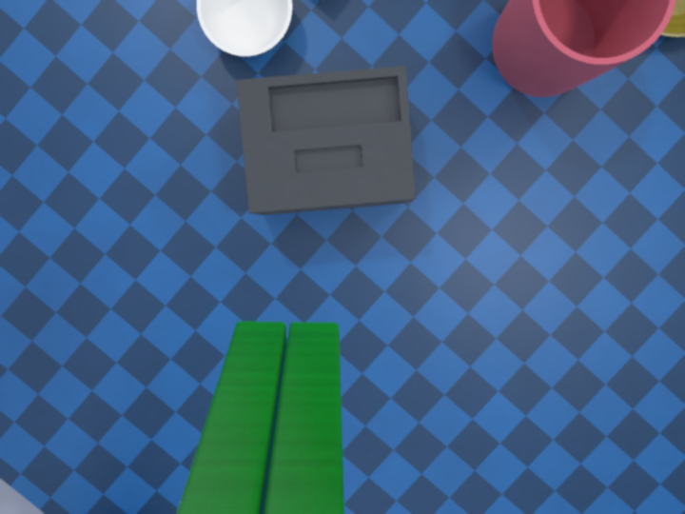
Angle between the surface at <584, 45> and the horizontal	0 deg
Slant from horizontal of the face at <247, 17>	0 deg
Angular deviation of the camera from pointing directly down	4 deg
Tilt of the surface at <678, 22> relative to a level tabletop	26 deg
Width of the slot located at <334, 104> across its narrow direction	3 cm
